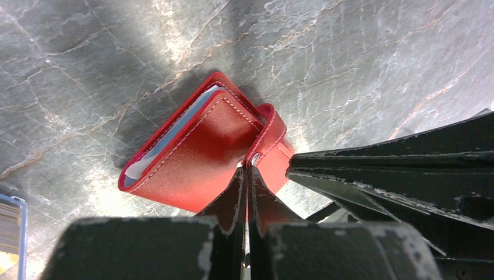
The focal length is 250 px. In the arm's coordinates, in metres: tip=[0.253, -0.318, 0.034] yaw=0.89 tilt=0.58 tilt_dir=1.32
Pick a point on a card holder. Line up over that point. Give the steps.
Card holder: at (222, 133)
Spot straight below the gripper: (227, 148)
Gap right in the picture ≈ -0.011 m
Gap up in the picture ≈ 0.027 m
Picture right, in the arm's axes = (cos(yaw), sin(yaw)) = (cos(0.89), sin(0.89)) = (0.629, 0.777)
Picture up, in the arm's axes = (-sin(yaw), cos(yaw)) = (-0.777, 0.629)
Move = gap right × picture right + gap up × picture up = -0.011 × (0.629, 0.777) + 0.027 × (-0.777, 0.629) = (-0.028, 0.008) m
Goal = tip + move = (0.253, -0.318) + (-0.028, 0.008) = (0.225, -0.310) m
Length of the move = √((-0.028)² + 0.008²) = 0.029 m
Lined up before moving (within 0.02 m)? 0.029 ≥ 0.02, so no
